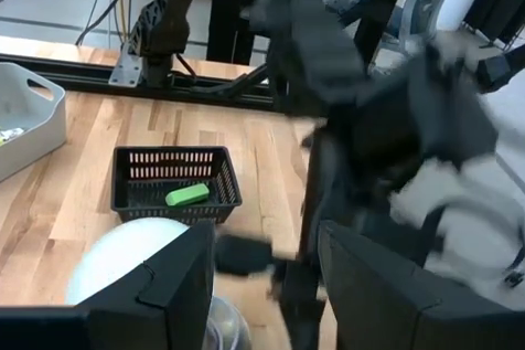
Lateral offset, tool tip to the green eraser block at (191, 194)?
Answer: left 3 in
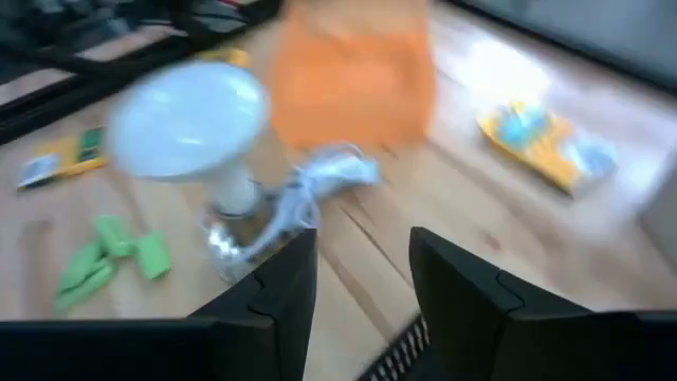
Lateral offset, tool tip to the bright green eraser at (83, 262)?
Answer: left 10 in
